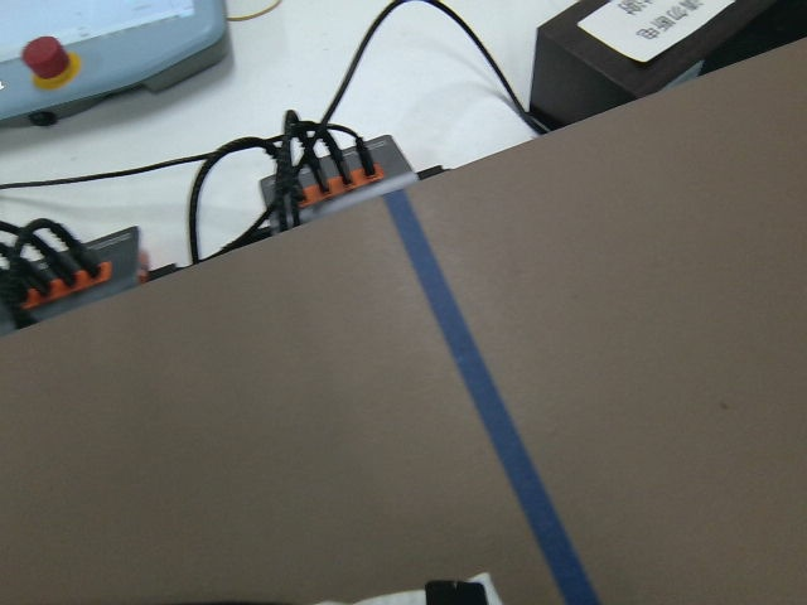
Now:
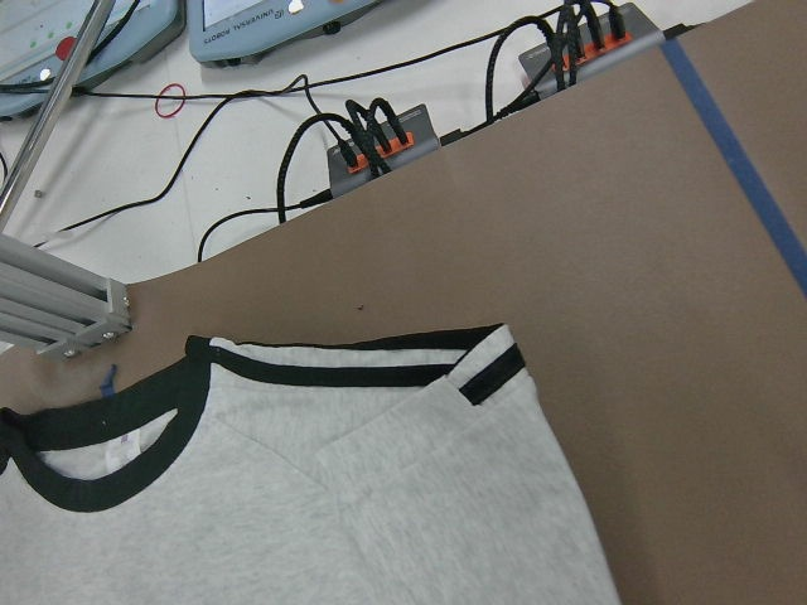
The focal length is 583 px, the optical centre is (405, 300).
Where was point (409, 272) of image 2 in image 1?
out of view
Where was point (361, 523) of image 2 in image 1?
out of view
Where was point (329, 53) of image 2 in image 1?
[39, 148]
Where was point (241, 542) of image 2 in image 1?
out of view
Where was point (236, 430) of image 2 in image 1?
out of view
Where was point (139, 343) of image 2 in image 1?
out of view
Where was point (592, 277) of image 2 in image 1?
[263, 524]
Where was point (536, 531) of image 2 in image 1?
out of view
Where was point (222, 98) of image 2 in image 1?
out of view
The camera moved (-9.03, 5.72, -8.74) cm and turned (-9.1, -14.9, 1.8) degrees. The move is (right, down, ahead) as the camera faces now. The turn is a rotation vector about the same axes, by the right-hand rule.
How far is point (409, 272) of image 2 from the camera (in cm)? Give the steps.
In image 1: out of view, so can't triangulate
Depth by eye ≈ 34.4 cm
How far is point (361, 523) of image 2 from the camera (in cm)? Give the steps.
In image 1: out of view, so can't triangulate
Depth by eye ≈ 30.3 cm
